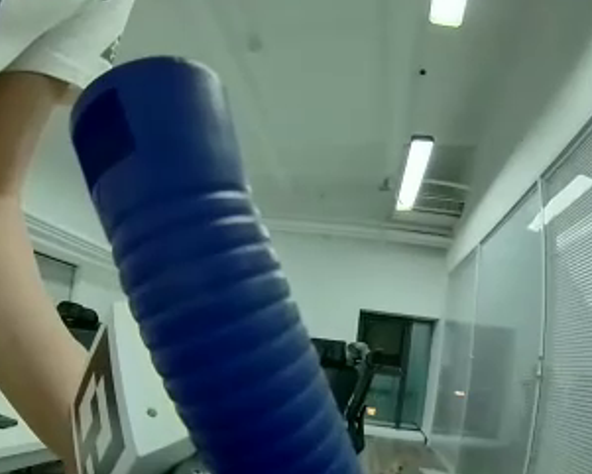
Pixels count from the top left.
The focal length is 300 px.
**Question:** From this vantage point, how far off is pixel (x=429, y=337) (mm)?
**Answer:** 4084 millimetres

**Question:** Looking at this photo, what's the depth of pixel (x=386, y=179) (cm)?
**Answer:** 333.6 centimetres

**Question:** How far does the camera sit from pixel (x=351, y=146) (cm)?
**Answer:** 388.1 centimetres

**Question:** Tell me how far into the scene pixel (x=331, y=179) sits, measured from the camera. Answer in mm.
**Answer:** 4578 millimetres

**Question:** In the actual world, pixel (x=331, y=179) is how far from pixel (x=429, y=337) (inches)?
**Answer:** 112.5 inches

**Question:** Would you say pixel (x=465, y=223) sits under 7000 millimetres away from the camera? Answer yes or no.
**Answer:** yes

